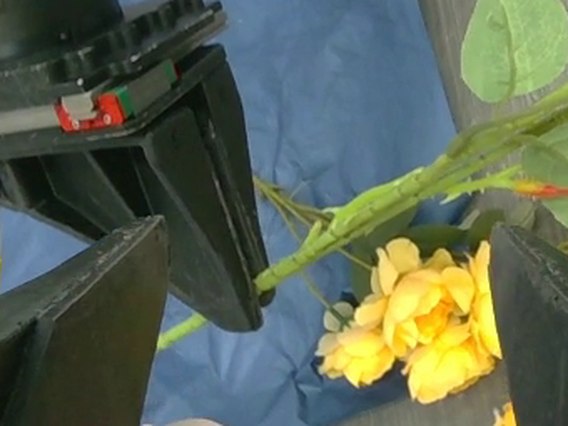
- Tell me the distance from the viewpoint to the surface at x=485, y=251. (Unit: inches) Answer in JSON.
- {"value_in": 16.5}
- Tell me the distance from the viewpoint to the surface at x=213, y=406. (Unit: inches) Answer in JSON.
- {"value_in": 21.8}
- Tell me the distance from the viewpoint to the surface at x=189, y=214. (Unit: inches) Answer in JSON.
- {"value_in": 8.4}
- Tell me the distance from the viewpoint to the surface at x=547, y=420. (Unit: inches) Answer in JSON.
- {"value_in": 4.4}
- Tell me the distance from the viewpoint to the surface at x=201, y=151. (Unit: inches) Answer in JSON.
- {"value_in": 8.4}
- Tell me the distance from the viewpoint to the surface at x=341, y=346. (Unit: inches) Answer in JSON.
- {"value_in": 18.4}
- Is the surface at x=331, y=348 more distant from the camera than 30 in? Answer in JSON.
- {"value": false}
